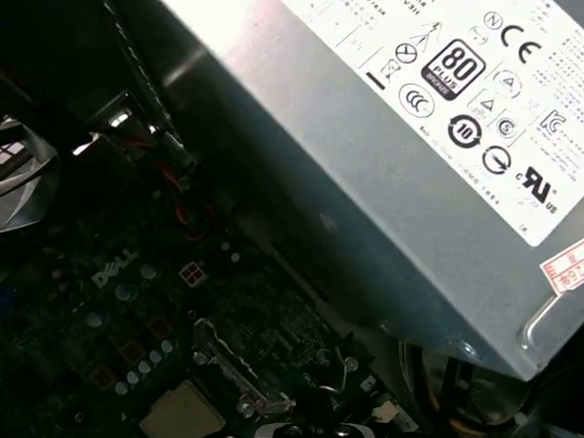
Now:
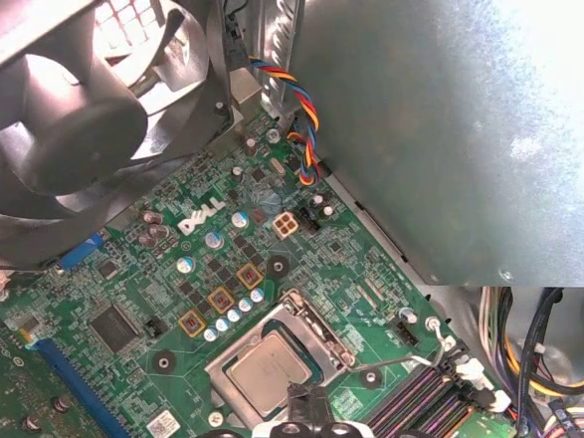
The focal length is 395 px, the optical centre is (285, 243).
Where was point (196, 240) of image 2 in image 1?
[109, 293]
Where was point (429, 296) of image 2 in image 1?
[351, 334]
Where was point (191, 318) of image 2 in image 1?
[102, 371]
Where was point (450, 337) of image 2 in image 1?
[370, 377]
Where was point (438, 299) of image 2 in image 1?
[360, 337]
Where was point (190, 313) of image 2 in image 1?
[101, 367]
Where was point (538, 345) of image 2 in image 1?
[460, 382]
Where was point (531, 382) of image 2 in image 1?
[451, 420]
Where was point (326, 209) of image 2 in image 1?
[234, 256]
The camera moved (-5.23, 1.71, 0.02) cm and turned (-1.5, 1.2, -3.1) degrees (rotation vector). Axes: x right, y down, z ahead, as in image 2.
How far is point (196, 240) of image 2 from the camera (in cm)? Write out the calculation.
In image 1: (109, 293)
Lens distortion: small
Corrected for the turn = (109, 293) rotated by (1.5, -1.2, 3.1) degrees = (97, 273)
Shift in x = 97 - 196 = -99 px
Pixels from centre = 97 - 285 = -188 px
Depth = (focal length * move right - pixels from centre * move ahead) / shift = (395 * (-5.23) - (-188) * 0.02) / (-99) = (-2065.85 - (-3.76)) / (-99) = -2062.09 / (-99) = 20.8 cm
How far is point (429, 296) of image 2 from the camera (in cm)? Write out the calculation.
In image 1: (351, 334)
Lens distortion: small
Corrected for the turn = (351, 334) rotated by (1.5, -1.2, 3.1) degrees = (337, 326)
Shift in x = 337 - 429 = -92 px
Pixels from centre = 337 - 285 = 52 px
Depth = (focal length * move right - pixels from centre * move ahead) / shift = (395 * (-5.23) - 52 * 0.02) / (-92) = (-2065.85 - 1.04) / (-92) = -2066.89 / (-92) = 22.5 cm
